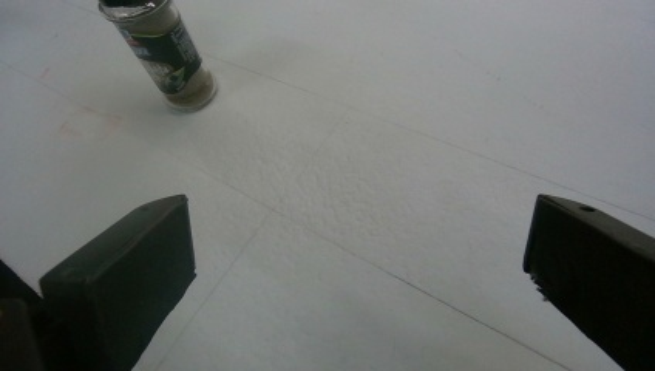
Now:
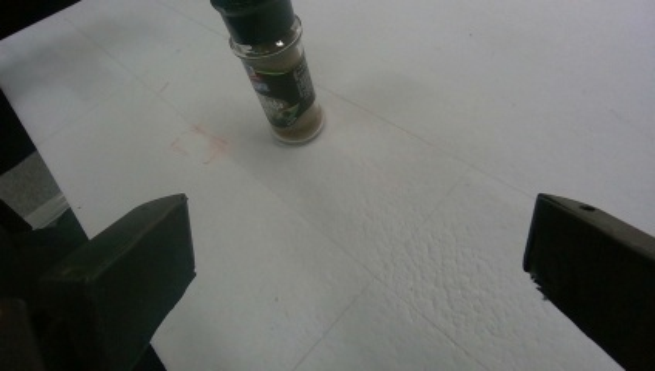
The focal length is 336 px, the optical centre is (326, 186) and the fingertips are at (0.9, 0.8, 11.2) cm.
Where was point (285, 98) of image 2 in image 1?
[169, 62]
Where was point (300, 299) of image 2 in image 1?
[206, 241]
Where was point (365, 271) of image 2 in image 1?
[263, 207]
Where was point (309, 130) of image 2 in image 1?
[202, 94]
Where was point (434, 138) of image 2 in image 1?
[317, 88]
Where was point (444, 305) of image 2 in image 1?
[332, 221]
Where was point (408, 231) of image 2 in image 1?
[299, 167]
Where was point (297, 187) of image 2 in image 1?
[196, 148]
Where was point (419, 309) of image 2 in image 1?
[311, 228]
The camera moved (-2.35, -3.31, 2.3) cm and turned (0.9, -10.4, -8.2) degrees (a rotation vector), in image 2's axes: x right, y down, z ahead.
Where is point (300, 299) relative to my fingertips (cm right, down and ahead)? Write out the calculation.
Match in image 1: (206, 241)
Lens distortion: small
With the camera's turn undone = (206, 241) rotated by (-0.9, 10.4, 8.2) degrees = (264, 231)
Parallax in y = 231 - 299 = -68 px
Pixels from centre = 231 - 186 = 45 px
Depth = (focal length * move down - pixels from centre * move ahead) / parallax = (336 * (-3.31) - 45 * 2.3) / (-68) = (-1112.16 - 103.5) / (-68) = -1215.66 / (-68) = 17.9 cm
Right of the camera = (x - centre x) * depth / focal length = (300 - 326) * 17.9 / 336 = -1.4 cm
Down from the camera = (y - centre y) * depth / focal length = (299 - 186) * 17.9 / 336 = 6.0 cm
Offset = (right, down, depth) - fingertips = (-1.4, 6.0, 17.9) - (0.9, 0.8, 11.2) = (-2.3, 5.2, 6.7) cm
If I closed now, would that point be between the fingertips? no
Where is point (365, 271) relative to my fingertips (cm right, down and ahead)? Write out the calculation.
Match in image 1: (263, 207)
Lens distortion: small
With the camera's turn undone = (263, 207) rotated by (-0.9, 10.4, 8.2) degrees = (322, 207)
Parallax in y = 207 - 271 = -64 px
Pixels from centre = 207 - 186 = 21 px
Depth = (focal length * move down - pixels from centre * move ahead) / parallax = (336 * (-3.31) - 21 * 2.3) / (-64) = (-1112.16 - 48.3) / (-64) = -1160.46 / (-64) = 18.1 cm
Right of the camera = (x - centre x) * depth / focal length = (365 - 326) * 18.1 / 336 = 2.1 cm
Down from the camera = (y - centre y) * depth / focal length = (271 - 186) * 18.1 / 336 = 4.6 cm
Offset = (right, down, depth) - fingertips = (2.1, 4.6, 18.1) - (0.9, 0.8, 11.2) = (1.2, 3.8, 6.9) cm
If I closed now, would that point be between the fingertips? no
